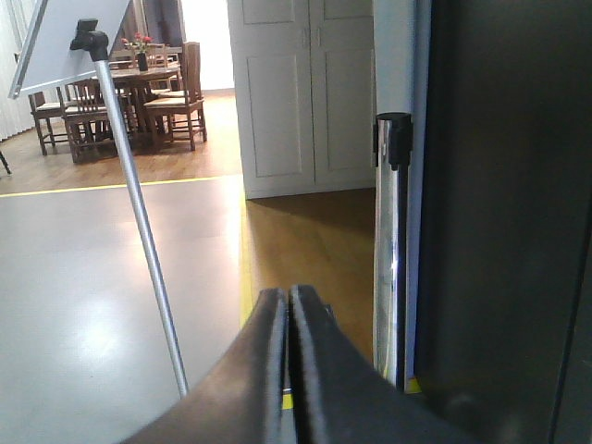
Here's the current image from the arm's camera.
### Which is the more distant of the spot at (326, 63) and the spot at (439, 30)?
the spot at (326, 63)

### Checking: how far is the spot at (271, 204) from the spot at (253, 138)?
1.4 ft

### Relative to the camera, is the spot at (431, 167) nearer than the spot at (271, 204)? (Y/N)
Y

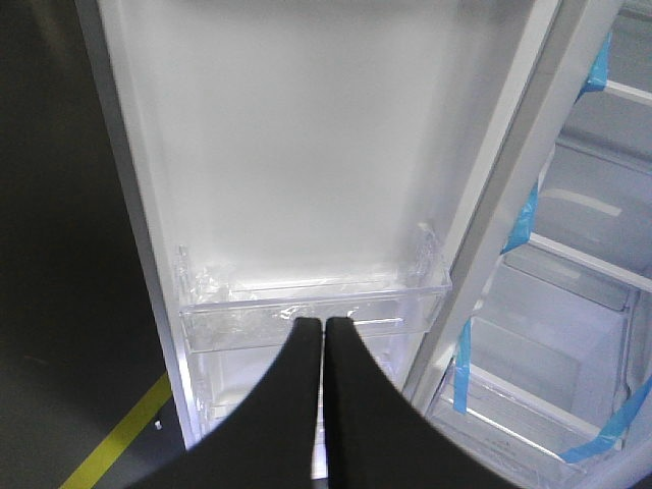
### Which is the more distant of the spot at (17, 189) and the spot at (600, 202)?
the spot at (17, 189)

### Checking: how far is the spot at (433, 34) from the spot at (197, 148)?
0.7 ft

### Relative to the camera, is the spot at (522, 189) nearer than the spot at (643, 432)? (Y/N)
Y

